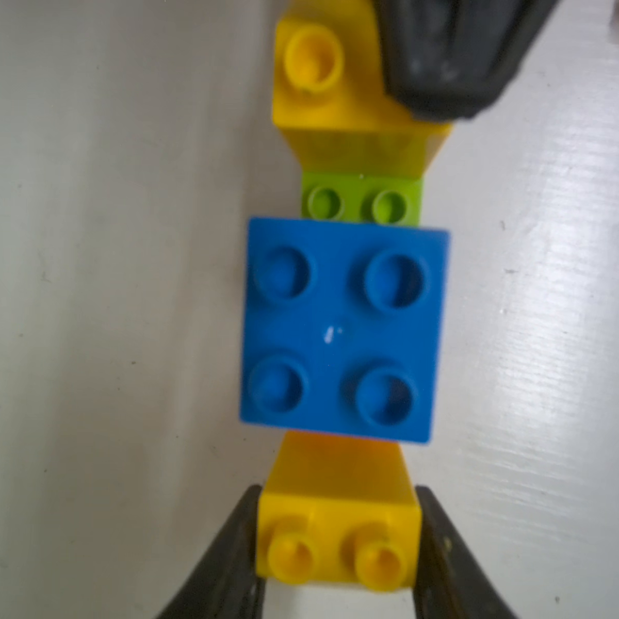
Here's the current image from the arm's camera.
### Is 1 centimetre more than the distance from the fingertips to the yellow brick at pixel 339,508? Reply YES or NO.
NO

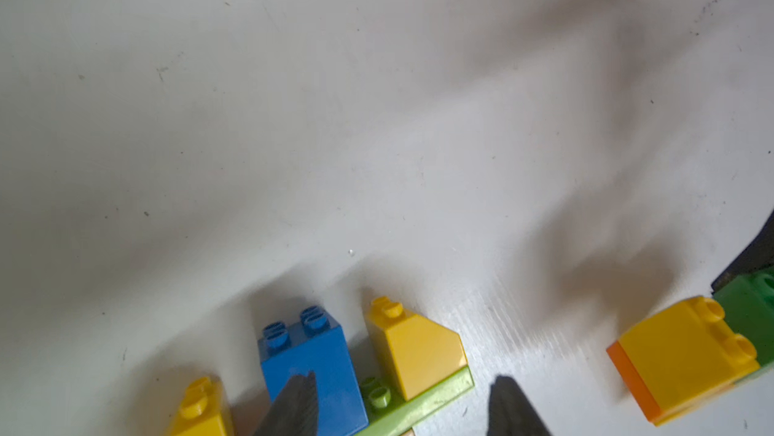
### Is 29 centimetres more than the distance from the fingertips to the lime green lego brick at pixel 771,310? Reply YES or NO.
YES

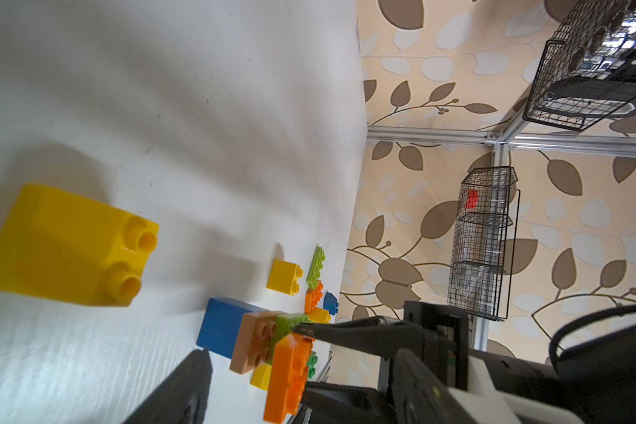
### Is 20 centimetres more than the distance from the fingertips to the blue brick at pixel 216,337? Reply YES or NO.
YES

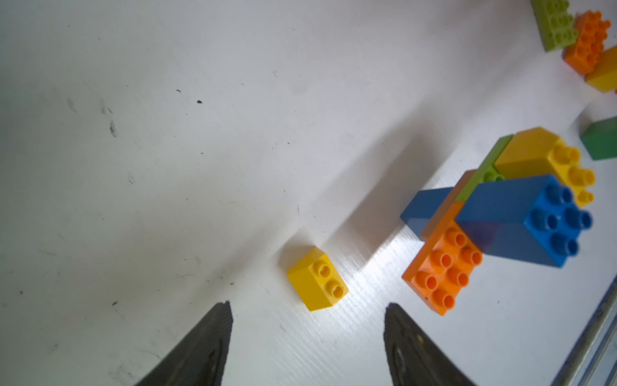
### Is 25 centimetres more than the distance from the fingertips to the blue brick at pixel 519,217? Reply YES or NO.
YES

